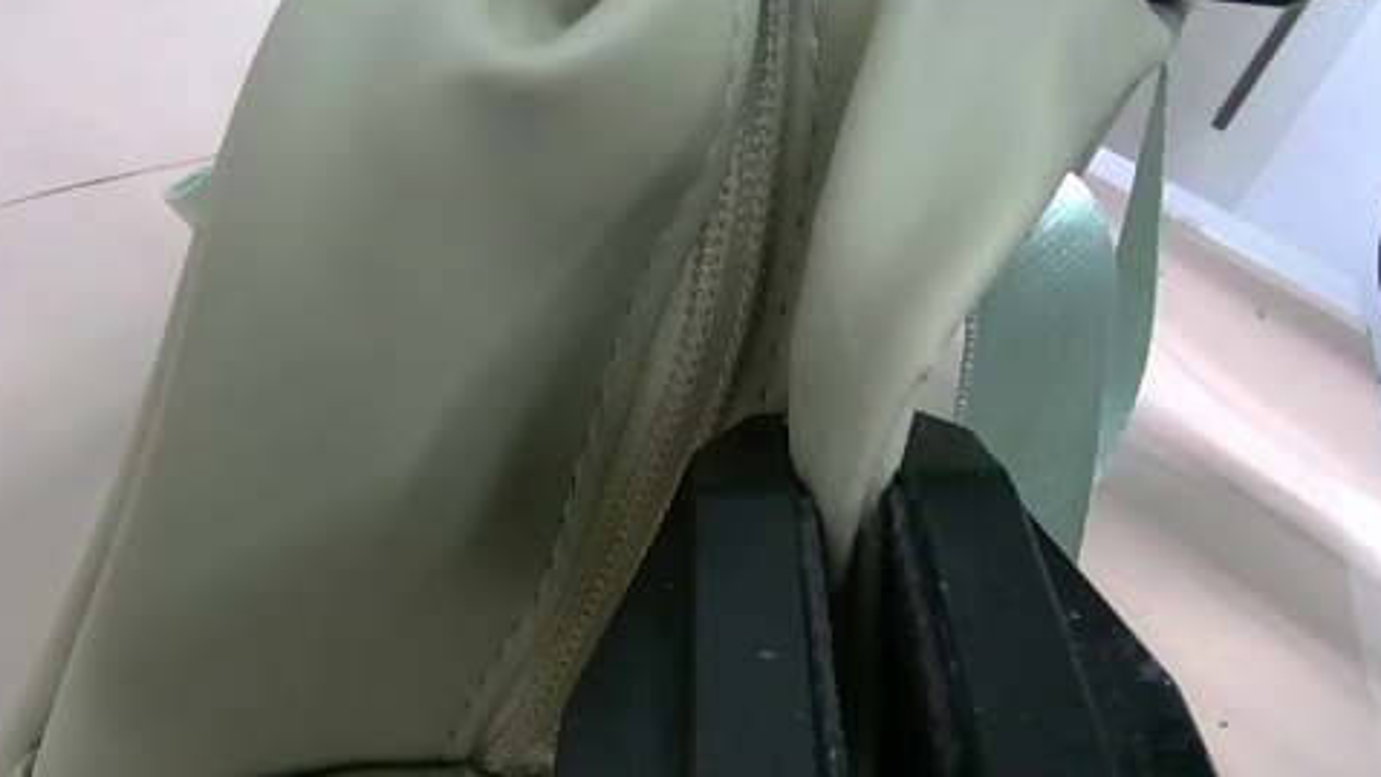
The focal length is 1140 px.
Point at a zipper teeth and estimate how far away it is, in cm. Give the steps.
Position in the image: (709, 348)
Endpoints: (528, 772), (779, 138)
Size in the image = sqrt((779 - 528)^2 + (772 - 138)^2) = 682 px
Physical size ≈ 6.0 cm
Distance from the camera = focal length * physical size / size in the image = 1140 * 6.0 / 682 = 10.0 cm
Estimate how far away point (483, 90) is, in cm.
8.3
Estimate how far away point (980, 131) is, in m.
0.088
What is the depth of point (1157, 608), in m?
0.336
